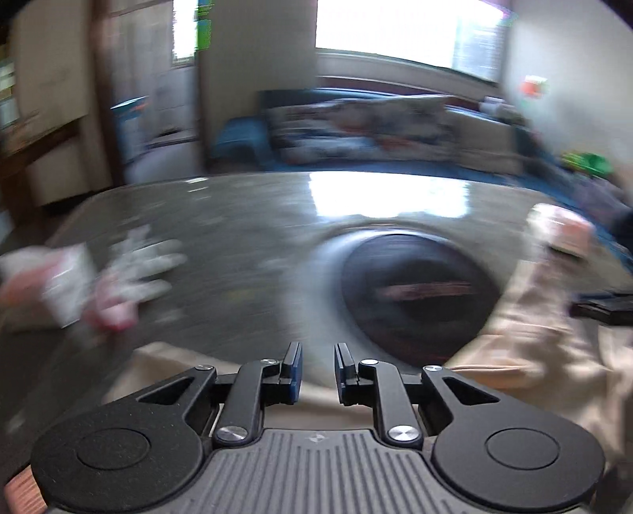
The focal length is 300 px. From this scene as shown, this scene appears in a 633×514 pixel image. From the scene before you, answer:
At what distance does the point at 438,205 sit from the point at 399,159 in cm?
134.6

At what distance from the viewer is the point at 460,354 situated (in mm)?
254

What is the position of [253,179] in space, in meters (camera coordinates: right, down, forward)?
(-0.123, -0.186, 0.523)

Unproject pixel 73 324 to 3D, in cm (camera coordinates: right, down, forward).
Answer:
(-27.1, 5.2, 23.6)

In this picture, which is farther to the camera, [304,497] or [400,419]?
[400,419]

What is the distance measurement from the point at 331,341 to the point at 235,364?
0.291 feet

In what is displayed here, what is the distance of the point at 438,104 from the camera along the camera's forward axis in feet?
5.300

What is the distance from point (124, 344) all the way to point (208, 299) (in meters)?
0.102

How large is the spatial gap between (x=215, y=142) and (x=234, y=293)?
3.493 ft

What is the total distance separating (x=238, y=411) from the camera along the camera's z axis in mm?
68

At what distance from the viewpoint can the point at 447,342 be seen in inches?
10.43

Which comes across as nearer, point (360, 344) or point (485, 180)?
point (360, 344)

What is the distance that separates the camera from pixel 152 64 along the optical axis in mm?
2186

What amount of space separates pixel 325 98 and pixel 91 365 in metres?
1.880

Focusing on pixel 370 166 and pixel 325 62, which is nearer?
pixel 370 166

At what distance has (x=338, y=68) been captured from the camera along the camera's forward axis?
1.968 meters

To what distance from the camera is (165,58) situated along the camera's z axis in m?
2.333

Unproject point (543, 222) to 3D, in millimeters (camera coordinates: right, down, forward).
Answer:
(418, -103, 415)

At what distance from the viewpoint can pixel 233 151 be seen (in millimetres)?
1072

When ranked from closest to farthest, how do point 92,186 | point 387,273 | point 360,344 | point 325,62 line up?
point 360,344 → point 387,273 → point 92,186 → point 325,62

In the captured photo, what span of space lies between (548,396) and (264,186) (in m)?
0.517

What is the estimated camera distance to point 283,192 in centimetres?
48.3

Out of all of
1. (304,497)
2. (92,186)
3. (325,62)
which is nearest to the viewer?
(304,497)
